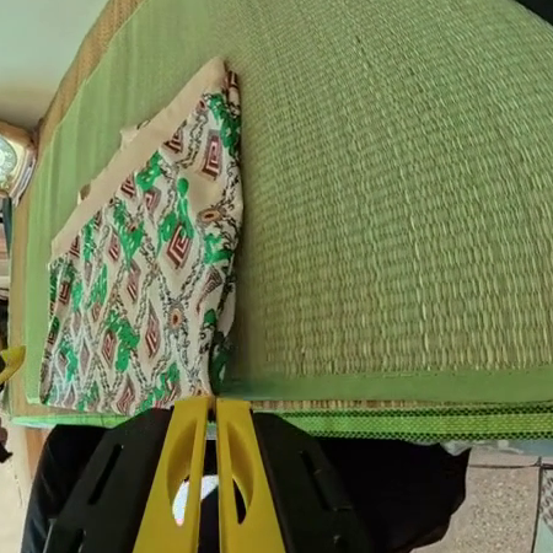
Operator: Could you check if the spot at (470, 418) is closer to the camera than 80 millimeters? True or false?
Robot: false
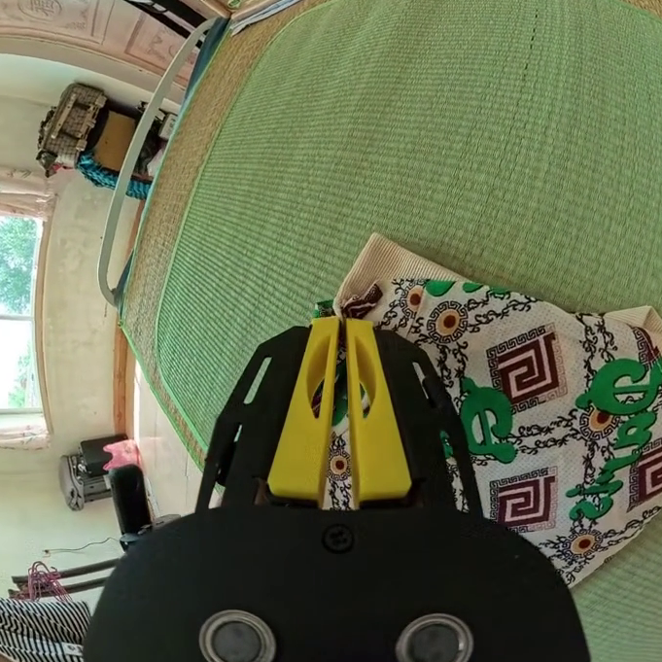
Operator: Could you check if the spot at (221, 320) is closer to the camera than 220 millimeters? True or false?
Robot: false
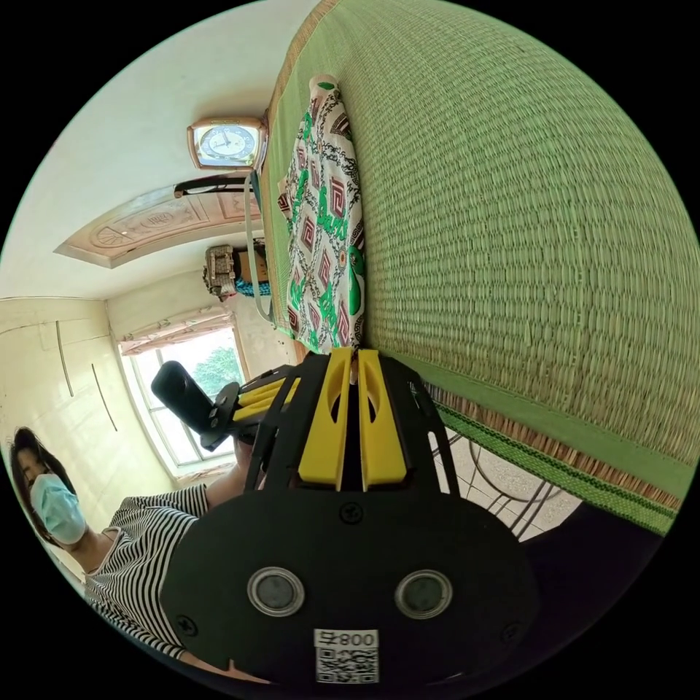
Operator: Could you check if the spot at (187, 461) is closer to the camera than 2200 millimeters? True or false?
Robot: false
